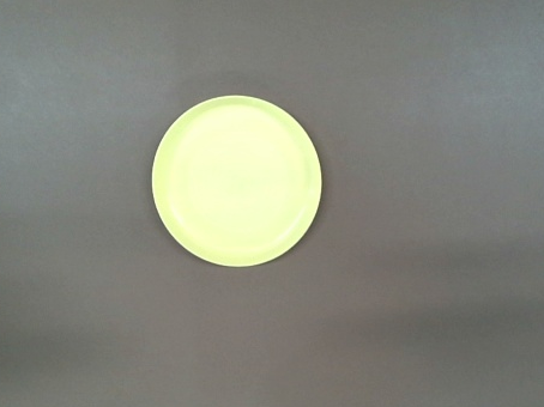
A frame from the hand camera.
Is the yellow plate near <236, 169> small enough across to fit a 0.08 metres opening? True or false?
False.
